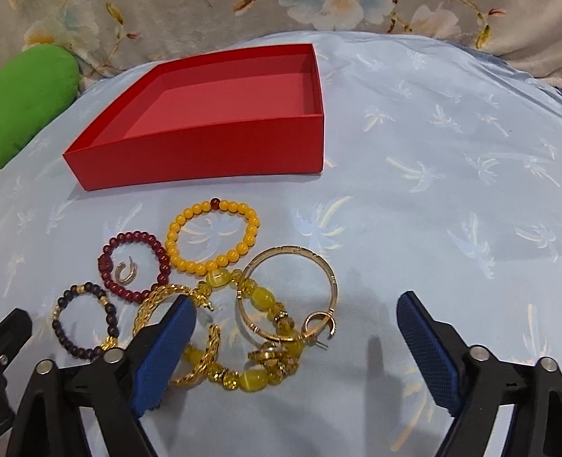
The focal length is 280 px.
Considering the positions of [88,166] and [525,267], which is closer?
[525,267]

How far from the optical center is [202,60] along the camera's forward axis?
0.344m

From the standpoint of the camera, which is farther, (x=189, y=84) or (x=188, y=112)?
(x=189, y=84)

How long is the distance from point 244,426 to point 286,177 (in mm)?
171

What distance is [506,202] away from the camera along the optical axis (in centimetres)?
17.7

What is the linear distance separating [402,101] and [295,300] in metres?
0.273

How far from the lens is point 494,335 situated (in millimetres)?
117

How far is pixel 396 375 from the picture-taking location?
11.7 centimetres

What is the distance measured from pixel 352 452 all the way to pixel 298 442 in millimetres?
26

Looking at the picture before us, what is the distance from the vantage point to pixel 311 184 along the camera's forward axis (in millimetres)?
204

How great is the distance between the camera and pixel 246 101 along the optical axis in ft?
1.014

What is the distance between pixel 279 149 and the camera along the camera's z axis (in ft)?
0.633

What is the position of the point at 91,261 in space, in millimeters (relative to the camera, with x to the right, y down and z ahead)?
(-151, 26, 182)

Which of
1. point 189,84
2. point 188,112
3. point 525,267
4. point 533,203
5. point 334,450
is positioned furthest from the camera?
point 189,84

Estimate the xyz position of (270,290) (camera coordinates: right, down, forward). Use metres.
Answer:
(-0.006, 0.036, 0.156)

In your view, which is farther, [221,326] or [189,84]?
[189,84]

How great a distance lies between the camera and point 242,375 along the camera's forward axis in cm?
12.2

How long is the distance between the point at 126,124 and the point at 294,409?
349 mm

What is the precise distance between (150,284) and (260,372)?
0.307ft

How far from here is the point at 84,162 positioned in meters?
0.203

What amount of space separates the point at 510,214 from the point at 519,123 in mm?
219

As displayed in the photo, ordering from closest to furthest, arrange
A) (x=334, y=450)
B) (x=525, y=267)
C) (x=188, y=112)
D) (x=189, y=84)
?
1. (x=334, y=450)
2. (x=525, y=267)
3. (x=188, y=112)
4. (x=189, y=84)

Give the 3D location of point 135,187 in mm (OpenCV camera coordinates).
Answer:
(-132, -37, 226)
